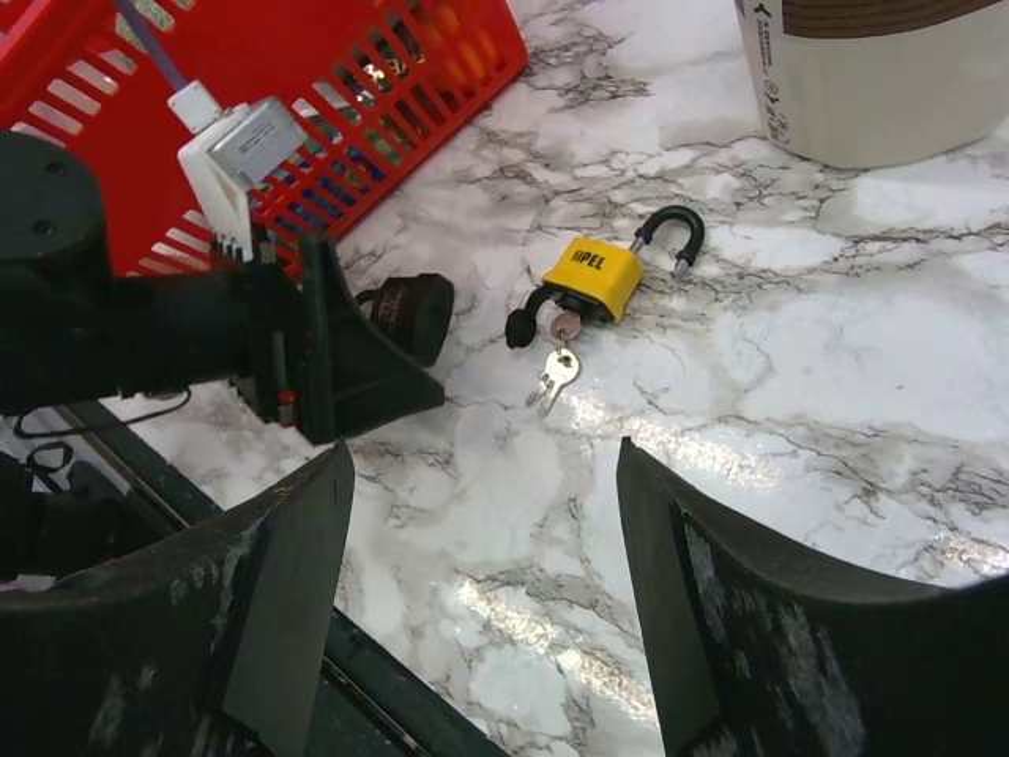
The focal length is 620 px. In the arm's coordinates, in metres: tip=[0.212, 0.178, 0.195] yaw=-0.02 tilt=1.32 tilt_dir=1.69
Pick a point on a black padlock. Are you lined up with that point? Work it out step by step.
Black padlock: pixel (412, 308)
Where the gripper would land if lowered vertically: (678, 554)
Gap right in the picture: about -0.140 m
Gap up in the picture: about 0.158 m
Picture right, in the arm's axes = (cos(yaw), sin(yaw)) = (cos(-0.02), sin(-0.02)) = (1.000, -0.020)
Picture up, in the arm's axes = (-sin(yaw), cos(yaw)) = (0.020, 1.000)
Move = gap right * picture right + gap up * picture up = -0.140 * (1.000, -0.020) + 0.158 * (0.020, 1.000) = (-0.137, 0.161) m
Goal = tip + move = (0.212, 0.178) + (-0.137, 0.161) = (0.075, 0.339) m
Distance to move = sqrt((-0.137)^2 + 0.161^2) = 0.211 m
Lined up (within 0.02 m)? 0.211 >= 0.02, so no
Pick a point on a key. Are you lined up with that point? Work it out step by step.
Key: pixel (562, 369)
Where the gripper would land if lowered vertically: (678, 554)
Gap right in the picture: about -0.053 m
Gap up in the picture: about 0.108 m
Picture right, in the arm's axes = (cos(yaw), sin(yaw)) = (cos(-0.02), sin(-0.02)) = (1.000, -0.020)
Picture up, in the arm's axes = (-sin(yaw), cos(yaw)) = (0.020, 1.000)
Move = gap right * picture right + gap up * picture up = -0.053 * (1.000, -0.020) + 0.108 * (0.020, 1.000) = (-0.051, 0.109) m
Goal = tip + move = (0.212, 0.178) + (-0.051, 0.109) = (0.161, 0.287) m
Distance to move = sqrt((-0.051)^2 + 0.109^2) = 0.120 m
Lined up (within 0.02 m)? 0.120 >= 0.02, so no
